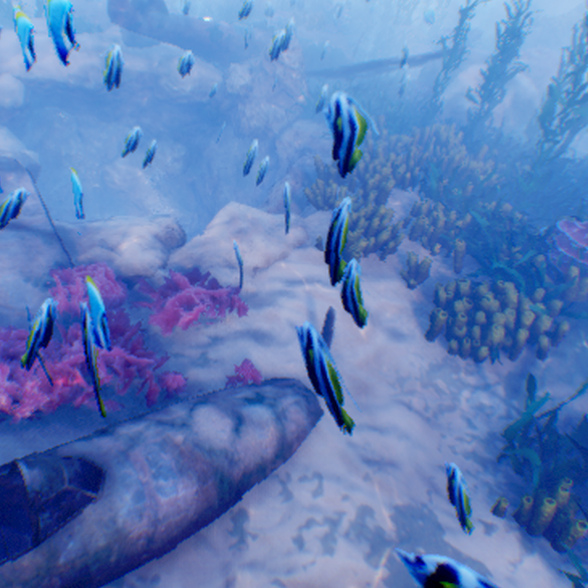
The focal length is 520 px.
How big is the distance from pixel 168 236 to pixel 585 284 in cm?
684

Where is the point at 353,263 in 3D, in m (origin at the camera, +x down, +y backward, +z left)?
(-0.22, -3.45, -0.37)

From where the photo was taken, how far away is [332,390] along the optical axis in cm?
294

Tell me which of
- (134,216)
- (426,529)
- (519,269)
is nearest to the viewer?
(426,529)

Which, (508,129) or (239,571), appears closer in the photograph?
(239,571)

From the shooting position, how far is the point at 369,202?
9813 millimetres

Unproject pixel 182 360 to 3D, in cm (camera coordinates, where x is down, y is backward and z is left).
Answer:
(87, -704, 154)

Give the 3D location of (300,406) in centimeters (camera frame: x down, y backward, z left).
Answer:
(133, -656, -4)

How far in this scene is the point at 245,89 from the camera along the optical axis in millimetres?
14890

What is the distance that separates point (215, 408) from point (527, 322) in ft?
15.4

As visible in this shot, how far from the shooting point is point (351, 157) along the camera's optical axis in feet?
10.6

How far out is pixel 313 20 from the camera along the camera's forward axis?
22.0 m

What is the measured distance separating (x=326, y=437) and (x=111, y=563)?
276 centimetres

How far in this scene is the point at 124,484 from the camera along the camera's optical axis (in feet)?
15.6

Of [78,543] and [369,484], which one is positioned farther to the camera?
[369,484]

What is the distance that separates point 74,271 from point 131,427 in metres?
3.29

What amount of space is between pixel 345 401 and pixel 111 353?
3.04 meters

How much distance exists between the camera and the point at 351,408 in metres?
6.97

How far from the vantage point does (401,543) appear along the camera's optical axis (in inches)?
227

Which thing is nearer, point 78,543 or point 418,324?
point 78,543

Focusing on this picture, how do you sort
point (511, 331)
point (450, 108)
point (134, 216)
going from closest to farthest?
point (511, 331) → point (134, 216) → point (450, 108)

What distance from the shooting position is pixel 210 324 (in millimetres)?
7617

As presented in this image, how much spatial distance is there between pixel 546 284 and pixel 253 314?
14.8ft
